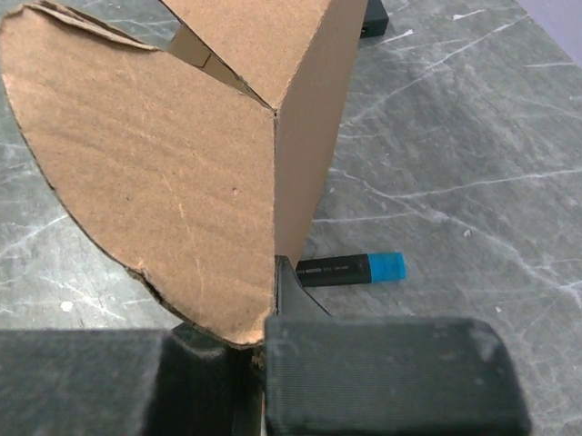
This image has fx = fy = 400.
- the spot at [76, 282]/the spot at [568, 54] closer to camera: The spot at [76, 282].
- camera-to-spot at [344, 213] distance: 39.7 cm.
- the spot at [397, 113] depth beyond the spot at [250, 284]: 36.5 cm.
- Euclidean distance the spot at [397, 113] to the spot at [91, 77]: 41.3 cm.
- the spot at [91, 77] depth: 8.1 cm.
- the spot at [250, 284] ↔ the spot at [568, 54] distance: 58.2 cm.
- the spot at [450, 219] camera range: 39.7 cm.
